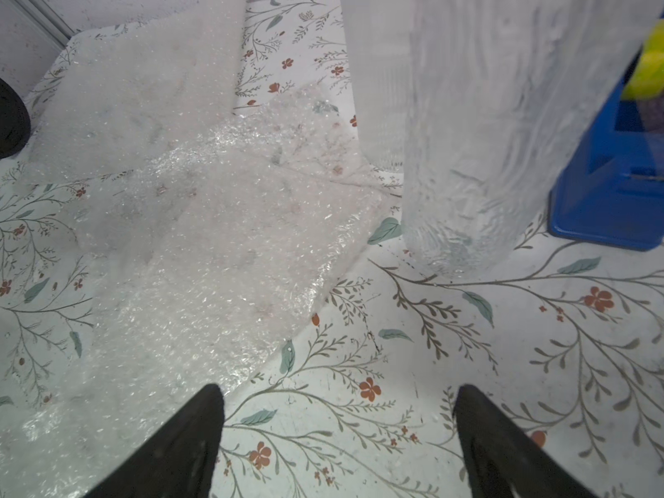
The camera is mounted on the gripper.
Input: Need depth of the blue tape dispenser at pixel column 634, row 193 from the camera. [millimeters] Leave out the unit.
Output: 148
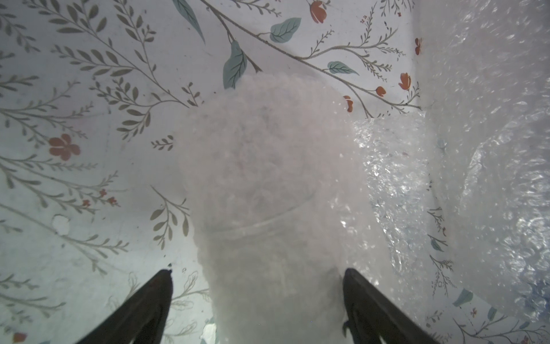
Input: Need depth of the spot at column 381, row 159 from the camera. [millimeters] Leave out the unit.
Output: 168
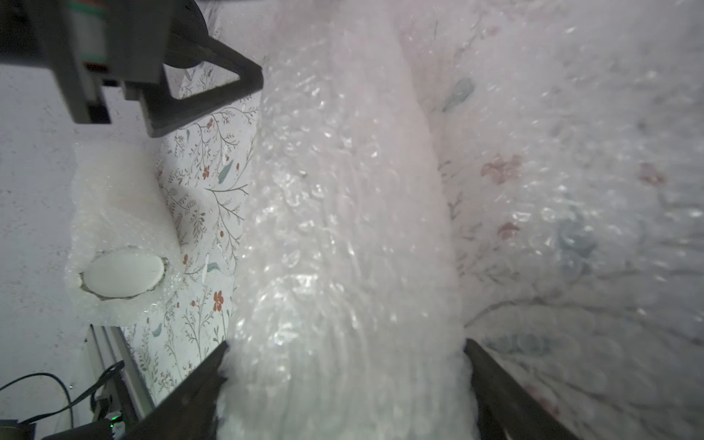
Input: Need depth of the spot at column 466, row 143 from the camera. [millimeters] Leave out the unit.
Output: 134
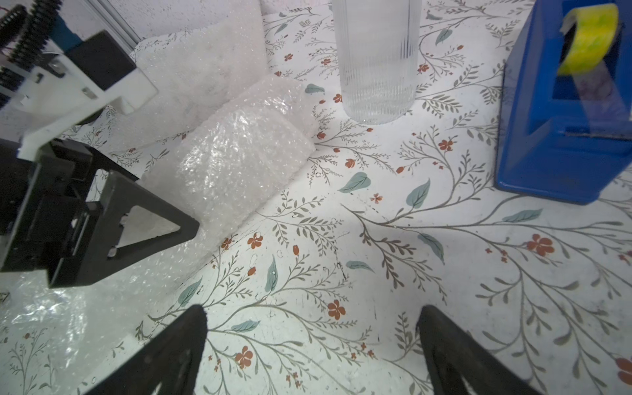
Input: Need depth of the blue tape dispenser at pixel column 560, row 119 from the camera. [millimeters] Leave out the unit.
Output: 137
